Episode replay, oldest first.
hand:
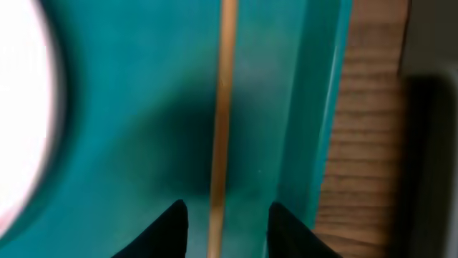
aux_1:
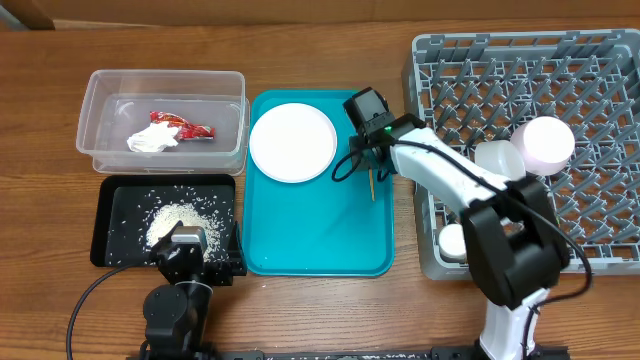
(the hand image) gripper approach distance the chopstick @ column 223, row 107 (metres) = 0.036
